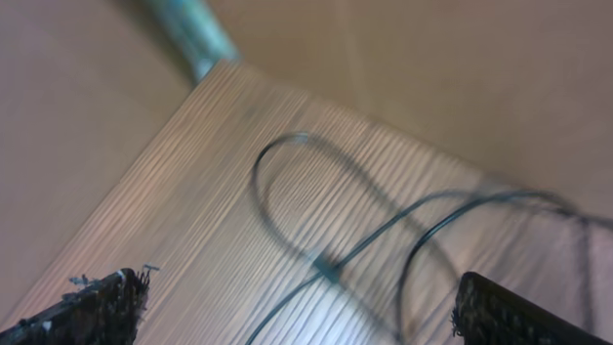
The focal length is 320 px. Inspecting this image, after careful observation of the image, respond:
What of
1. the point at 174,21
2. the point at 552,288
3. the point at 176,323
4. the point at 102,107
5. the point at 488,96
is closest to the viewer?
the point at 488,96

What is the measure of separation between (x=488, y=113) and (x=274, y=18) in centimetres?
21.1

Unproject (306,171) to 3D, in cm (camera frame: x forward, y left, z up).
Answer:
(35.6, 0.1, 0.1)

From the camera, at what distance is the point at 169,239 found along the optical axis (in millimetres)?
370

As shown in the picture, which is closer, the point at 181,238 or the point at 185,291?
the point at 185,291

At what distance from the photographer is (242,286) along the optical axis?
1.074 feet

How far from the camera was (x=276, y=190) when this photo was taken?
0.36 meters

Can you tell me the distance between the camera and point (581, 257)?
260 mm

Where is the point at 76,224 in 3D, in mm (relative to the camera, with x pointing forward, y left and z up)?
(406, 298, -67)

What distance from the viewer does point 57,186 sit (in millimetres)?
367

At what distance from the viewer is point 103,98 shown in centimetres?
36.3

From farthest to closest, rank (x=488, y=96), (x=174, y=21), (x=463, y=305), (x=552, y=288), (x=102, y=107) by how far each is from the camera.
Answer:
(x=174, y=21), (x=102, y=107), (x=552, y=288), (x=488, y=96), (x=463, y=305)

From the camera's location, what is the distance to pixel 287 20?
29.7 centimetres

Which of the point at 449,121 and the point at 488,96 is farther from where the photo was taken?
the point at 449,121

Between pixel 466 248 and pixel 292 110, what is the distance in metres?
0.24

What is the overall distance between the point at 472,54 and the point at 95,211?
46.2 centimetres

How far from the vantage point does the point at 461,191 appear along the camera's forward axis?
30.4 cm

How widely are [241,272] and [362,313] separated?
0.13 m

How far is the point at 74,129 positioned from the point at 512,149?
44.1cm

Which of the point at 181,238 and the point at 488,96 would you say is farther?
the point at 181,238

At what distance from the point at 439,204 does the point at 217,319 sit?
24.9cm

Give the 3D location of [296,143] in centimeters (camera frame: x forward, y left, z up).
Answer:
(37.2, 1.2, 3.4)

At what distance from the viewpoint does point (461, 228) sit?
293 millimetres
